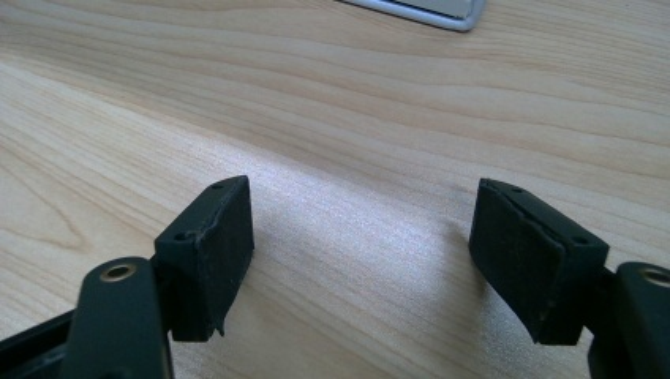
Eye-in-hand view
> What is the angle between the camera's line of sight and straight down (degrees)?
Approximately 28°
